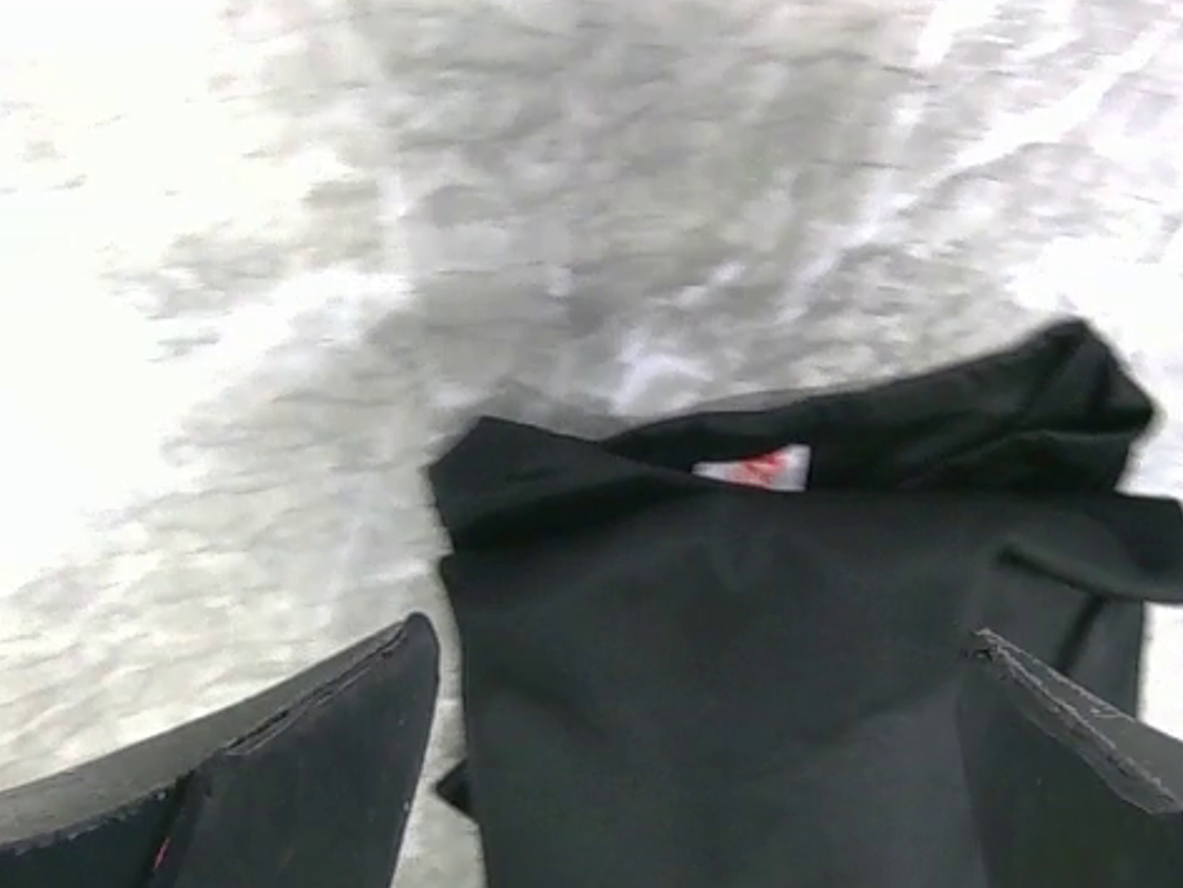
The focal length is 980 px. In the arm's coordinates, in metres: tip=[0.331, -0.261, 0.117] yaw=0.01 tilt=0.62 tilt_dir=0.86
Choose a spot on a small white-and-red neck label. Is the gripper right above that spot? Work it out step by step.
Small white-and-red neck label: pixel (753, 467)
Spot straight below the gripper: (544, 460)
Offset right in the image: about 0.059 m
Offset up in the image: about -0.015 m
Image right, in the arm's axes = (cos(yaw), sin(yaw)) = (cos(0.01), sin(0.01)) = (1.000, 0.010)
Image up, in the arm's axes = (-sin(yaw), cos(yaw)) = (-0.010, 1.000)
Move = offset right * image right + offset up * image up = 0.059 * (1.000, 0.010) + (-0.015) * (-0.010, 1.000) = (0.059, -0.014) m
New position = tip + move = (0.331, -0.261) + (0.059, -0.014) = (0.390, -0.275) m
Distance to move = sqrt(0.059^2 + (-0.014)^2) = 0.061 m
Lined up (within 0.02 m)? 0.061 >= 0.02, so no
